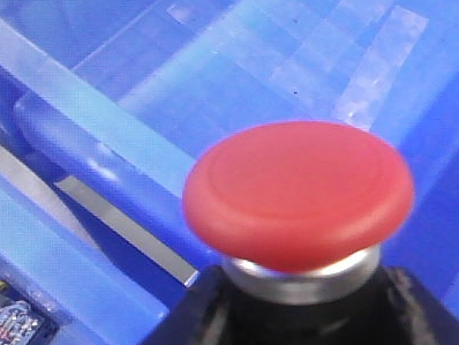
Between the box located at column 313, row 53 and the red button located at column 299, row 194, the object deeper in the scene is the box.
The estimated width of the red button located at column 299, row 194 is 0.038 m.
